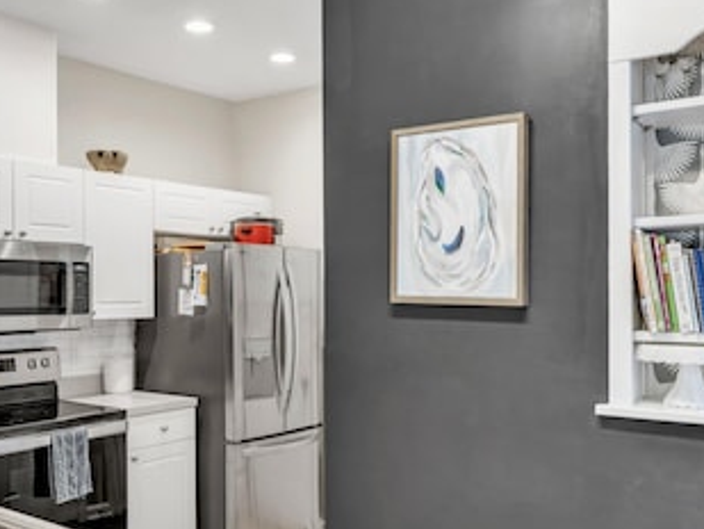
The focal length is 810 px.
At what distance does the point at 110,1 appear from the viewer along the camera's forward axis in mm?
3505

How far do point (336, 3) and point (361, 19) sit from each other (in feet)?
0.42

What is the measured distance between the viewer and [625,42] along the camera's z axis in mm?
2159

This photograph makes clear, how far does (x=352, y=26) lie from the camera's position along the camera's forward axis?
8.95 feet

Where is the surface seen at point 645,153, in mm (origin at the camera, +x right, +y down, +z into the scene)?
(786, -294, 2227)

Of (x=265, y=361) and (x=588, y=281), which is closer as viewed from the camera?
(x=588, y=281)

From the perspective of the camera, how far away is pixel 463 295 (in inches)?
95.3

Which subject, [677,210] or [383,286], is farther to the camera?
[383,286]

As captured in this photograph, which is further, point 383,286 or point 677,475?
point 383,286

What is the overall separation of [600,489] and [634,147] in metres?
0.91

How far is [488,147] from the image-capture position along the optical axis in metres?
2.38

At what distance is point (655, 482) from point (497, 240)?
77 centimetres

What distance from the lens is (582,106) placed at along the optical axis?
7.38ft

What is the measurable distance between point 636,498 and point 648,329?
0.44m

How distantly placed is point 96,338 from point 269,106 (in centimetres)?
187

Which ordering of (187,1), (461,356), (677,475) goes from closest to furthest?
(677,475) < (461,356) < (187,1)

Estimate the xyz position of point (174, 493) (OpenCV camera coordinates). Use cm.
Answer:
(-87, 112, 389)

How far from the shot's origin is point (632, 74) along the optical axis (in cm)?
217

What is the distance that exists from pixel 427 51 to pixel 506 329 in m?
0.89

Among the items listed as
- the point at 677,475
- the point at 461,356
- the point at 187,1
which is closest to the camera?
the point at 677,475

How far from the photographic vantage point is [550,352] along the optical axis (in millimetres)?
2283

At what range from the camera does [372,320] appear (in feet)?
8.71

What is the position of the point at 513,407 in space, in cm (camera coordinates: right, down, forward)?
(46, 41, 235)
